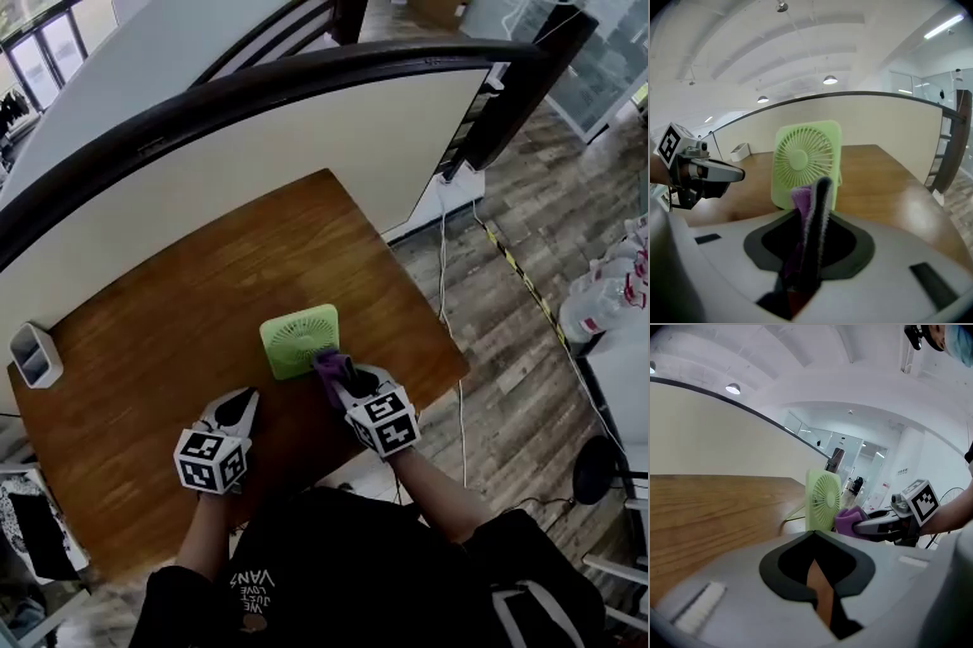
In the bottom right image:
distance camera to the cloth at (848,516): 0.20 metres
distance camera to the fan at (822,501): 0.19 metres
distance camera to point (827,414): 3.44 metres
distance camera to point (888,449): 2.55 metres
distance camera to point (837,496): 0.23 metres
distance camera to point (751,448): 0.35 metres
